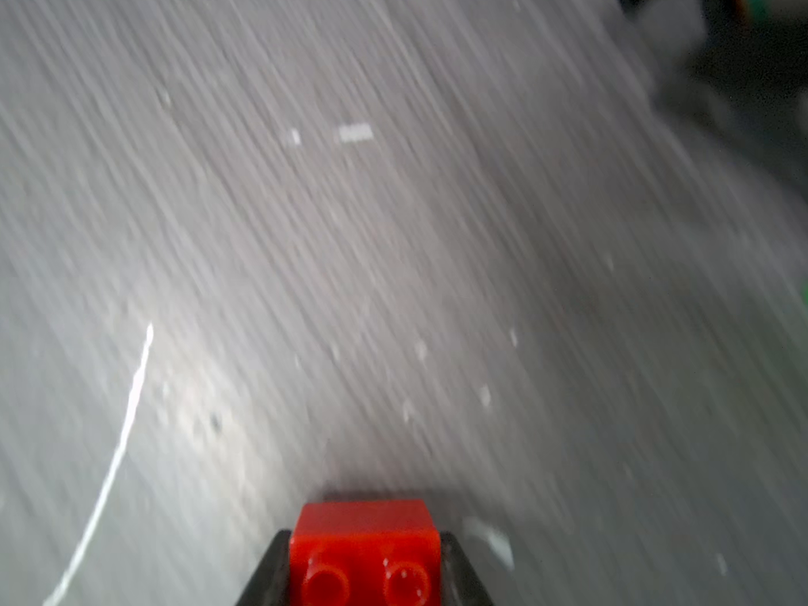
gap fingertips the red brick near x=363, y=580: 2 centimetres
